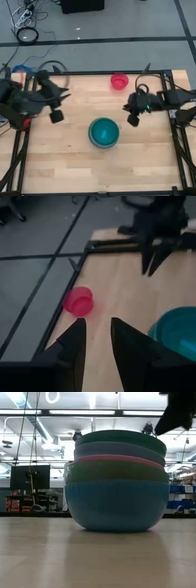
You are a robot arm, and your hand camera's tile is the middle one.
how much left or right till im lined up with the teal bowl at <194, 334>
Right by 24.0 cm
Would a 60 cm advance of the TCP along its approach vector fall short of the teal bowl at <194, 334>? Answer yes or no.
No
